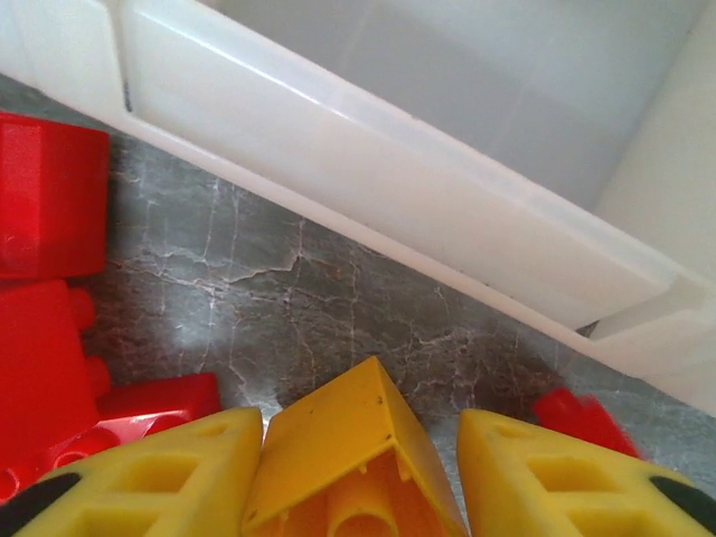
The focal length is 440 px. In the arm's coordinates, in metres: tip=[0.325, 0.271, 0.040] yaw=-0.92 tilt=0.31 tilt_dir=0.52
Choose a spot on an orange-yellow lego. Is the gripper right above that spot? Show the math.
Orange-yellow lego: at (336, 446)
Where the gripper would land: (364, 429)
Offset right in the image ≈ -0.006 m
Offset up in the image ≈ 0.003 m
Image right, in the arm's axes = (cos(yaw), sin(yaw)) = (cos(-0.92), sin(-0.92)) = (0.606, -0.796)
Image up, in the arm's axes = (-sin(yaw), cos(yaw)) = (0.796, 0.606)
Move = offset right × image right + offset up × image up = -0.006 × (0.606, -0.796) + 0.003 × (0.796, 0.606) = (-0.001, 0.007) m
Goal = tip + move = (0.325, 0.271) + (-0.001, 0.007) = (0.324, 0.278) m
Distance to move = √((-0.001)² + 0.007²) = 0.007 m
Lined up (within 0.02 m)? 0.007 < 0.02, so yes
